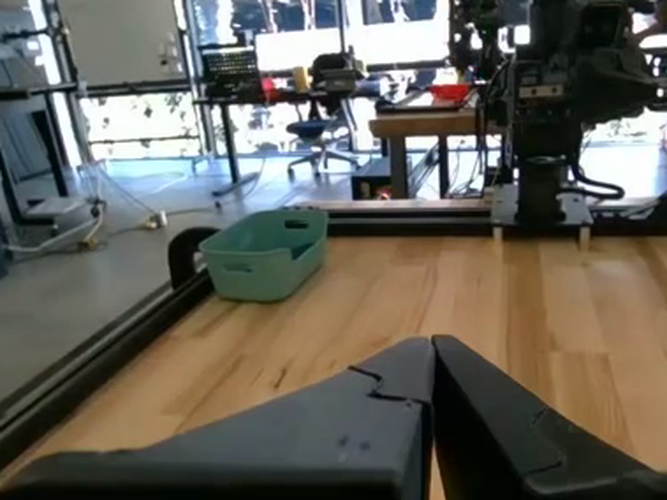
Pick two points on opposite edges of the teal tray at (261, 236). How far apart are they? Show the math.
True size ≈ 13.8 cm
Opposite edges: (205, 257), (324, 257)
Size in pixels = 324 - 205 = 119 px
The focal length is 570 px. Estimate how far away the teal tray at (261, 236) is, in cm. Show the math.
Distance = focal length × true size / size in pixels = 570 × 13.8 / 119 = 66.1 cm
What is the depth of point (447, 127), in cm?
202.1
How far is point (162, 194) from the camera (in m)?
4.697
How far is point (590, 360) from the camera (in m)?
0.452
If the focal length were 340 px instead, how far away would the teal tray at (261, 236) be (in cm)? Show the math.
Distance = focal length × true size / size in pixels = 340 × 13.8 / 119 = 39.4 cm
